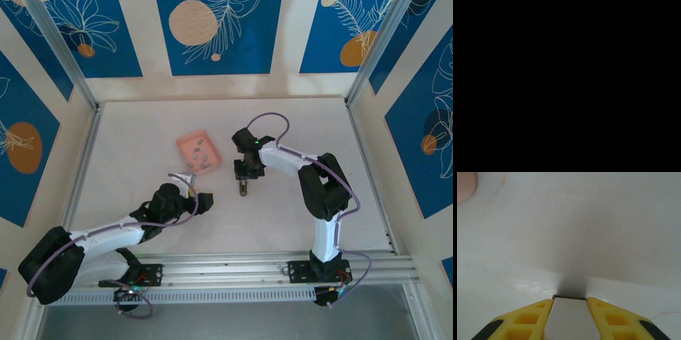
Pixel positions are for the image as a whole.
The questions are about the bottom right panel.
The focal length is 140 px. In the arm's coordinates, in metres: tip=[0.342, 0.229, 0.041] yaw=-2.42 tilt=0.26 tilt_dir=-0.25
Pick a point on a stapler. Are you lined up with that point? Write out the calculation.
Stapler: at (569, 319)
Where the gripper would land: (574, 287)
Error right in the image ≈ 0.004 m
Error up in the image ≈ 0.012 m, after correcting for the viewing angle (in raw pixels, the point is below the landing spot)
Image right, in the arm's axes = (cos(yaw), sin(yaw)) = (cos(-2.42), sin(-2.42)) = (-0.751, -0.661)
Image up, in the arm's axes = (-sin(yaw), cos(yaw)) = (0.661, -0.751)
Move = error right × image right + error up × image up = 0.004 × (-0.751, -0.661) + 0.012 × (0.661, -0.751) = (0.005, -0.012) m
Goal = tip + move = (0.342, 0.229) + (0.005, -0.012) = (0.347, 0.217) m
Length of the move = √(0.005² + (-0.012)²) = 0.013 m
Lined up (within 0.02 m)? 0.013 < 0.02, so yes
